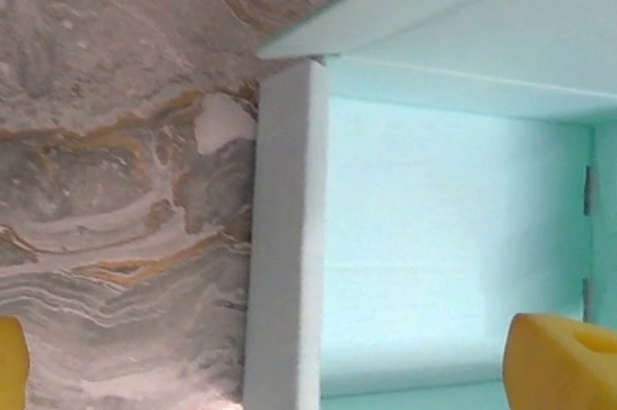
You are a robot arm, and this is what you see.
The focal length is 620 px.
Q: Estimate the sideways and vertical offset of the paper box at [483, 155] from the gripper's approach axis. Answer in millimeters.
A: right by 81 mm, down by 37 mm
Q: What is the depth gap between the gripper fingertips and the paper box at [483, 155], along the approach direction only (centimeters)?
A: approx. 13.1 cm
